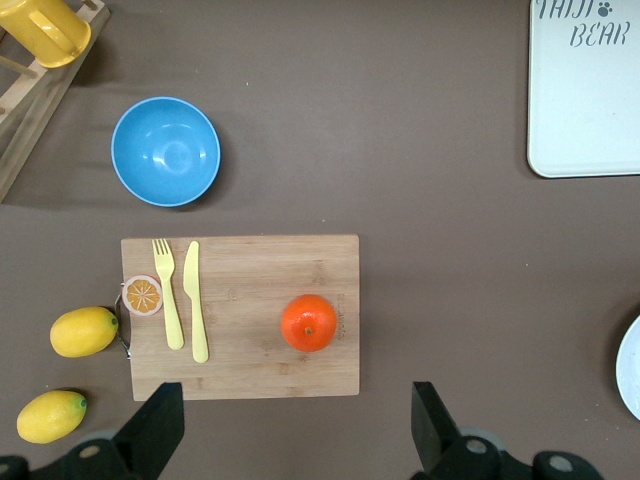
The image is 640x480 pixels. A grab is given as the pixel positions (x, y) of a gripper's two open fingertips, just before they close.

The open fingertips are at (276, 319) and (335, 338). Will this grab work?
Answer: Yes

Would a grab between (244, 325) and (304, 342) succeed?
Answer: No

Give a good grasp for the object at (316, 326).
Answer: [[275, 321], [342, 320]]

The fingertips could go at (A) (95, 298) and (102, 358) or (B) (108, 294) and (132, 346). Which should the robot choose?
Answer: A

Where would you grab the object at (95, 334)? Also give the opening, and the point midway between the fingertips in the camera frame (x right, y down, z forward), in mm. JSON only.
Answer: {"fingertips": [[69, 302], [106, 355]], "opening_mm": 87, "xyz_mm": [-321, 116, 524]}

